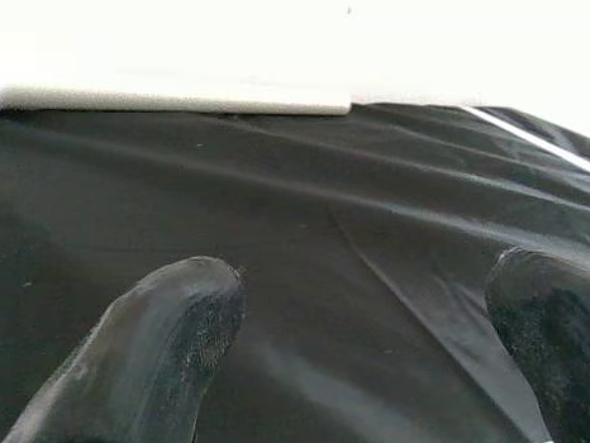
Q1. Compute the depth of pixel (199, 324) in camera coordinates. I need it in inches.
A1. In camera coordinates, pixel (199, 324) has a depth of 3.0 inches.

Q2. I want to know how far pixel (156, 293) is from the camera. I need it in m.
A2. From where the picture was taken, pixel (156, 293) is about 0.075 meters away.

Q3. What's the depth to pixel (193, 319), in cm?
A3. Measured from the camera, pixel (193, 319) is 7.5 centimeters away.

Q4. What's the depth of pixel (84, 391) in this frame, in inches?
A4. Pixel (84, 391) sits 2.3 inches from the camera.

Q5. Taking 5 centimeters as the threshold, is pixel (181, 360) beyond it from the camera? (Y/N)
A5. Y.

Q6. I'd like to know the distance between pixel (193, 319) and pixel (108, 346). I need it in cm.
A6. A string stretched from pixel (193, 319) to pixel (108, 346) would measure 1.3 centimeters.

